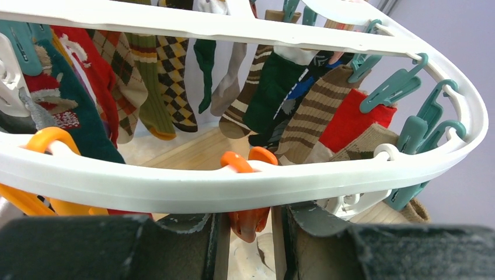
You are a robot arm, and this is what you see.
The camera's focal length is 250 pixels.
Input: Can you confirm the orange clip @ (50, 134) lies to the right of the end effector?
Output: no
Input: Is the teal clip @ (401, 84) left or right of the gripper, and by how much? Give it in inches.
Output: My estimate is 5.6 inches right.
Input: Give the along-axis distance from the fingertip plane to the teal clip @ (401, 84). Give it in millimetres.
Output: I'd say 113 millimetres.
